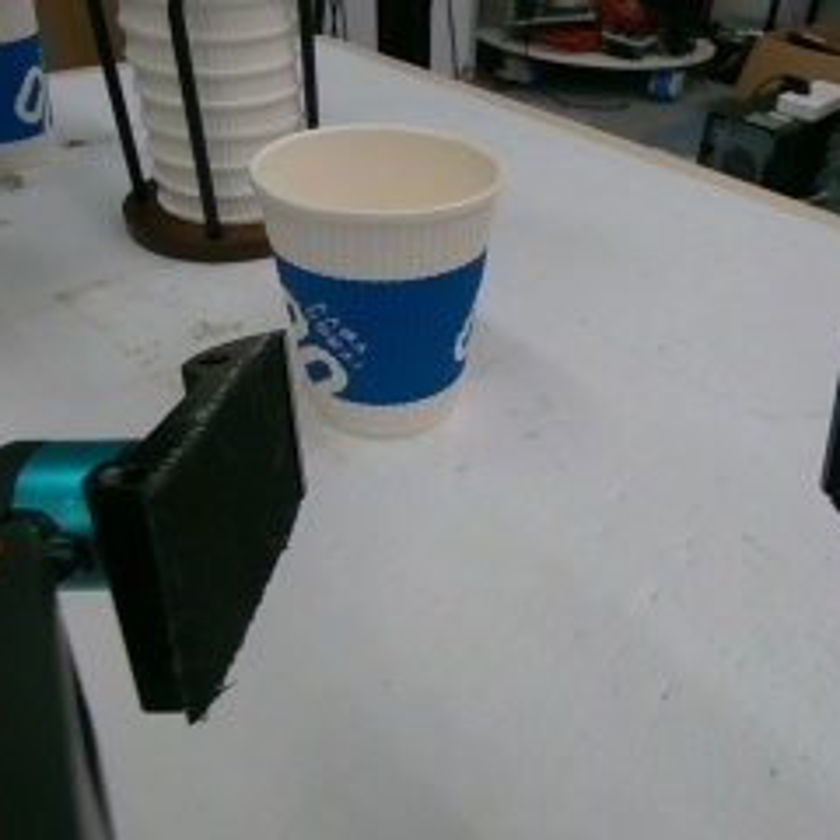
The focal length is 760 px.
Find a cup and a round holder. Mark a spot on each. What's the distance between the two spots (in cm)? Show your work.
Cup: pixel (376, 194), depth ≈ 28.0 cm
Round holder: pixel (180, 239), depth ≈ 36.6 cm
Gap across the image ≈ 10.9 cm
Depth gap = 36.6 - 28.0 = 8.6 cm
Total distance = sqrt(gap across the image^2 + depth gap^2) = sqrt(10.9^2 + 8.6^2) = 13.9 cm
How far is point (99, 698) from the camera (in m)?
0.193
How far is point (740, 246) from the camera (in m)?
0.425
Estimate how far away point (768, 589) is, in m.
0.236
